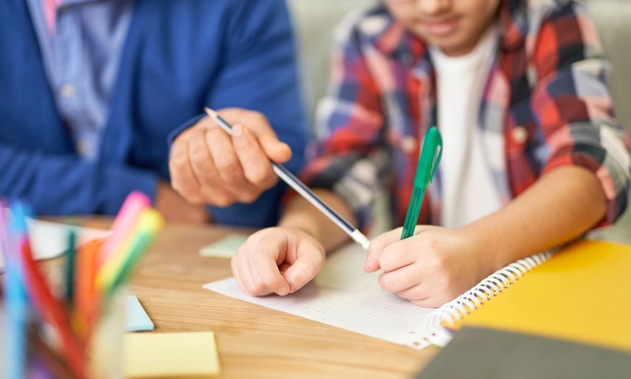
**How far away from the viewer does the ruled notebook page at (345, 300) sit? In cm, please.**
83.0 cm or so.

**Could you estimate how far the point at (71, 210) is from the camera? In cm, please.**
It's 117.3 cm away.

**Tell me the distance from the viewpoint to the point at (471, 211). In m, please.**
1.208 m, roughly.

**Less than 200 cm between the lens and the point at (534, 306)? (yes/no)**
yes

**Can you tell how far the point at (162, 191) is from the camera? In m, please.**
Depth: 1.170 m.

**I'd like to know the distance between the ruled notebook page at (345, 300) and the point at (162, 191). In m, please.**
Somewhere around 0.403 m.

